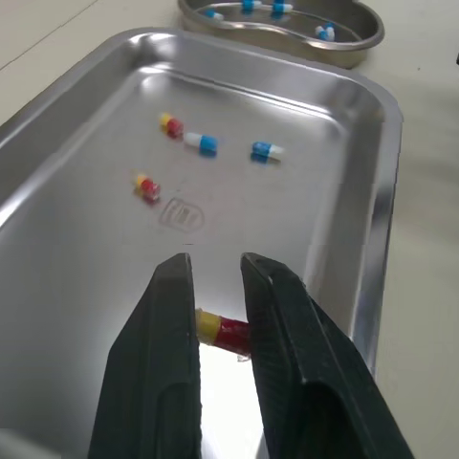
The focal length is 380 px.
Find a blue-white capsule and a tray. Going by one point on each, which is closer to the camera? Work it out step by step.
Blue-white capsule: pixel (263, 152), depth ~ 24.1 cm
Tray: pixel (16, 267), depth ~ 18.4 cm
Comparison: 18.4 < 24.1
Closer: tray
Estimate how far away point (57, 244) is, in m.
0.193
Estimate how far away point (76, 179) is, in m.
0.223
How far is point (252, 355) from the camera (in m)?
0.085
